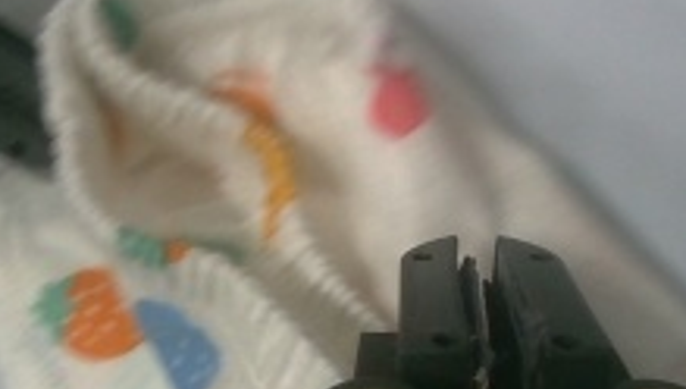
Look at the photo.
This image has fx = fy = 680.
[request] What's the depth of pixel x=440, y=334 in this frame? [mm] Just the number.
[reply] 78
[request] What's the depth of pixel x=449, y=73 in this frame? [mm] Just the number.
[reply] 164
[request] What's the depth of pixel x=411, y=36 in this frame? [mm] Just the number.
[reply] 174
